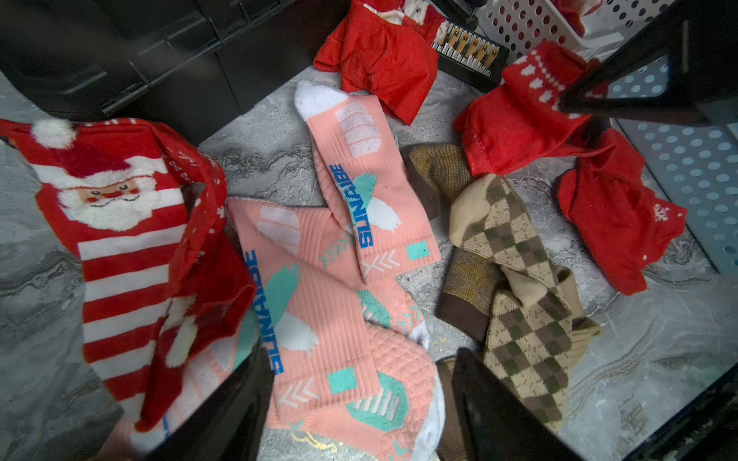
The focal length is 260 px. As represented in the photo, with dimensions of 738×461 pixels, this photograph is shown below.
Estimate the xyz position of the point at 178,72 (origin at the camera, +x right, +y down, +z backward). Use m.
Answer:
(-0.137, -0.101, -0.190)

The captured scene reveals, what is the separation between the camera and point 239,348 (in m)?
0.204

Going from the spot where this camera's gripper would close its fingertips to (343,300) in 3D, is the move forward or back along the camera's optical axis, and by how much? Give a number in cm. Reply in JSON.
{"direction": "forward", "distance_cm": 11.8}

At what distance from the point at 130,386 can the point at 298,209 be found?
0.165 m

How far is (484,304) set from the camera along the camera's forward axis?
249 mm

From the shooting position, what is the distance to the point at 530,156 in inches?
9.65

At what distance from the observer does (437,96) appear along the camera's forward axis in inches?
13.18

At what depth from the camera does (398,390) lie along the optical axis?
20.2 centimetres

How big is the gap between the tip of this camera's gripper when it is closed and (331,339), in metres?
0.122

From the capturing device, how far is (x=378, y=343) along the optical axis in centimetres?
21.1

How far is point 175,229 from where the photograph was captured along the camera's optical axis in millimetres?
223

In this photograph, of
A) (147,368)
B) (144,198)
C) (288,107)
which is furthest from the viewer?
(288,107)

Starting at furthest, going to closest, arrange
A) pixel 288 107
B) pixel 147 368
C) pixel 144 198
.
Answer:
pixel 288 107 > pixel 144 198 > pixel 147 368

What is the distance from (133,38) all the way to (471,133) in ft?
0.889

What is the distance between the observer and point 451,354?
24.4 cm

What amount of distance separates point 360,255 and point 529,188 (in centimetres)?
22.7

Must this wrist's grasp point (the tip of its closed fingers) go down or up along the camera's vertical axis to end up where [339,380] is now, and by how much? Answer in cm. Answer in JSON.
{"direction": "down", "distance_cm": 6.7}

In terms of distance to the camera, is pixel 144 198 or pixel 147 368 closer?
pixel 147 368

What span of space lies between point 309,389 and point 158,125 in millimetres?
217

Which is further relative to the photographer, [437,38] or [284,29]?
[437,38]

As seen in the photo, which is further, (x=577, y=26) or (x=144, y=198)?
(x=577, y=26)

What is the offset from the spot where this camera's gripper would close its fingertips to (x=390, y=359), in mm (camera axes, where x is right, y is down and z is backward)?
(21, 56, -112)

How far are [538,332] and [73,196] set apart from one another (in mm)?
391

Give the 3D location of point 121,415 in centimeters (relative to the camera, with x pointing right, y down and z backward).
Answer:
(-18.2, 13.9, -19.4)

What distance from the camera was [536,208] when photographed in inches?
12.03

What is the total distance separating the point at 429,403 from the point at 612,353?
21.8 centimetres

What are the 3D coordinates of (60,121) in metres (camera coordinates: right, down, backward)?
(-0.189, -0.056, -0.160)
